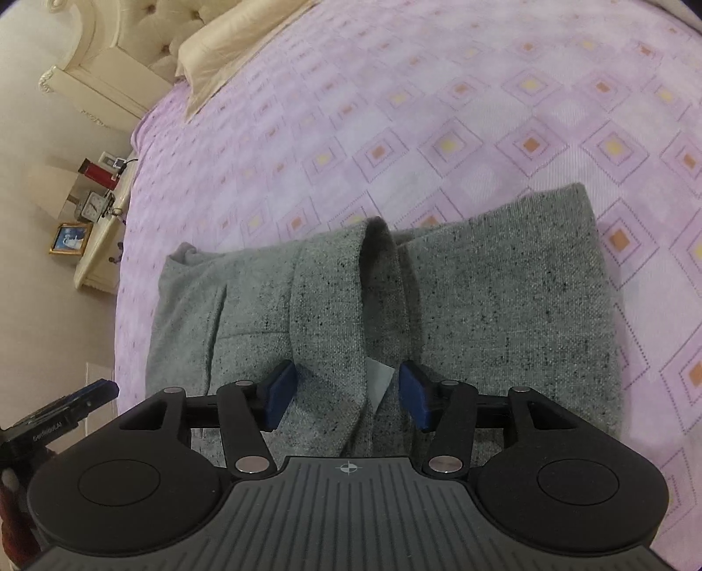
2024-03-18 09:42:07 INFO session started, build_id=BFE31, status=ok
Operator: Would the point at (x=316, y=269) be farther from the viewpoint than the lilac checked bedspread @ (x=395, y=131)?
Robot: No.
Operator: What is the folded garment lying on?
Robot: A patterned bed sheet
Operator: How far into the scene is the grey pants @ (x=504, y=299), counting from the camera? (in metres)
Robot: 0.125 m.
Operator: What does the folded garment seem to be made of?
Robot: Woven or knitted fabric
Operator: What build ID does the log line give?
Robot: BFE31
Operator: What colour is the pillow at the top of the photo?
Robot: The pillow is cream.
